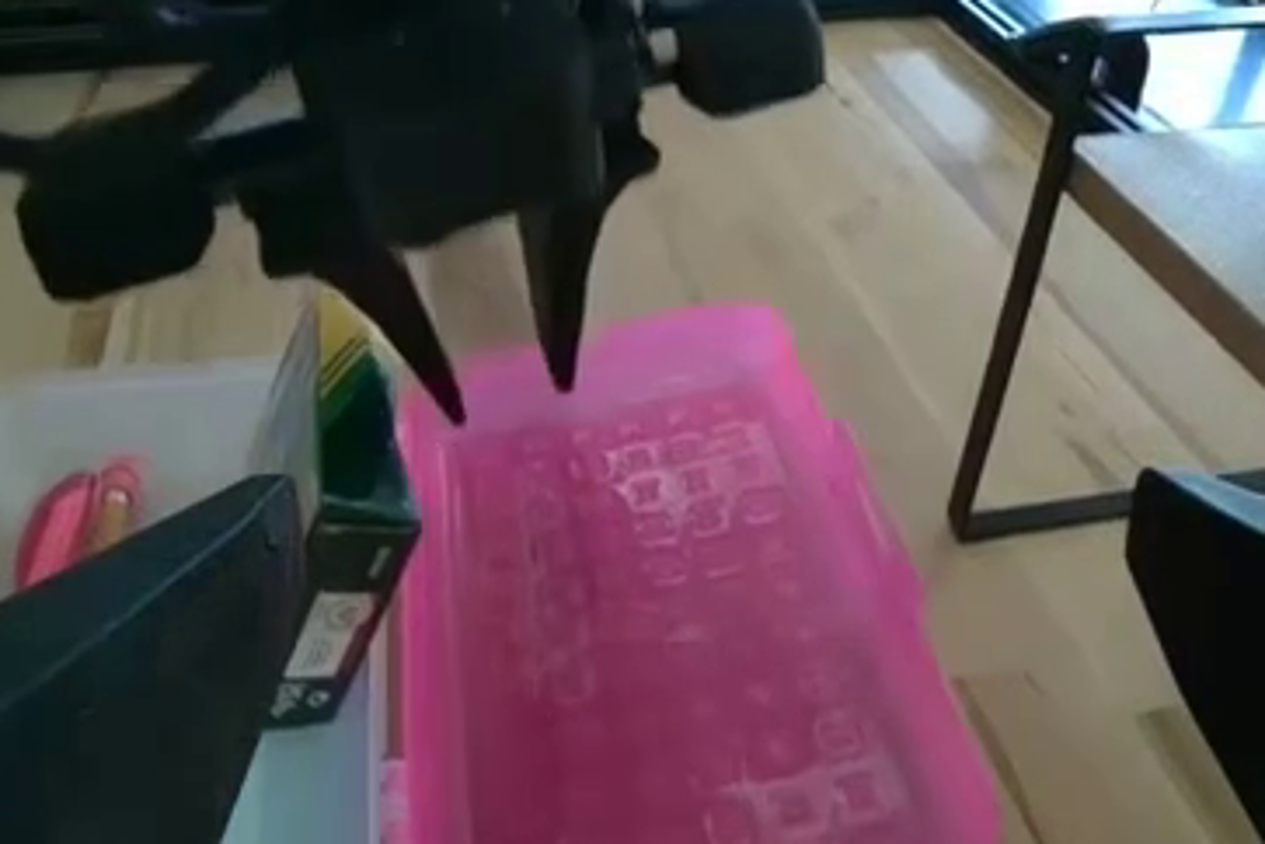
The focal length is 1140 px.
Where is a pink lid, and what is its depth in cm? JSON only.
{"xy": [698, 779], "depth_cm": 30.2}
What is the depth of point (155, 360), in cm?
44.2
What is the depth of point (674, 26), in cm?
24.1
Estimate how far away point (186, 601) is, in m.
0.083
